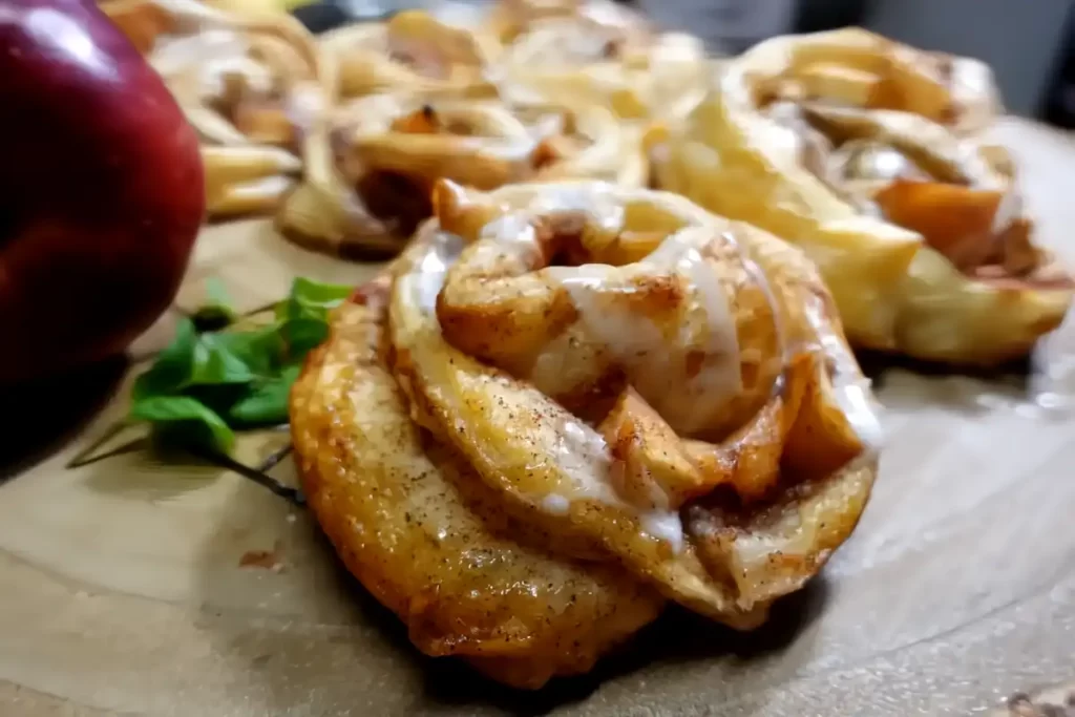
Let me know whether the apple puff pastry @ (x=583, y=424) exceeds 1 in in width.
=> Yes
How far is the apple puff pastry @ (x=583, y=424) from where the picture was taken in inches? Tell me briefly.
=> From the viewpoint of this photo, the apple puff pastry @ (x=583, y=424) is 7.4 in away.
